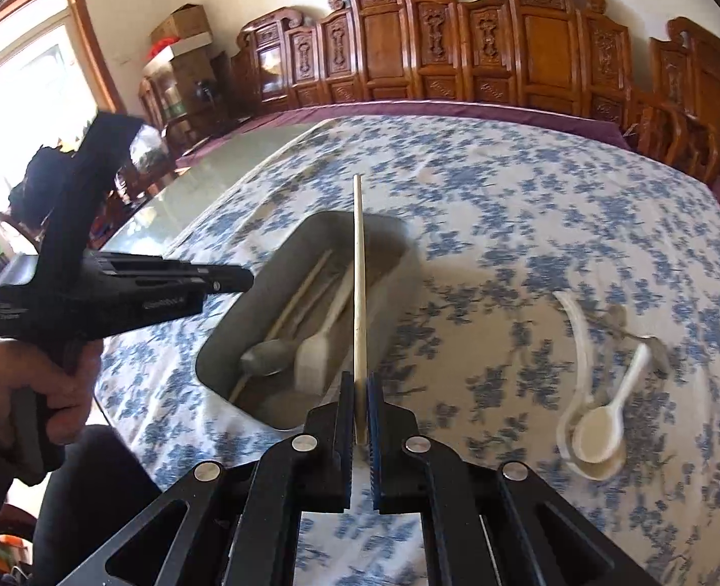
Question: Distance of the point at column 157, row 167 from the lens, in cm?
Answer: 143.9 cm or so.

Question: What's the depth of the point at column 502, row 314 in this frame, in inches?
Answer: That's 9.8 in.

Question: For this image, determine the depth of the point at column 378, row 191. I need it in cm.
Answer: Close to 41.9 cm.

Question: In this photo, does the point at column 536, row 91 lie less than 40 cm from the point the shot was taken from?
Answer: no

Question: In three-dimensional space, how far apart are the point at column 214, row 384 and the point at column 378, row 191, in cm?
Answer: Somewhere around 32.2 cm.

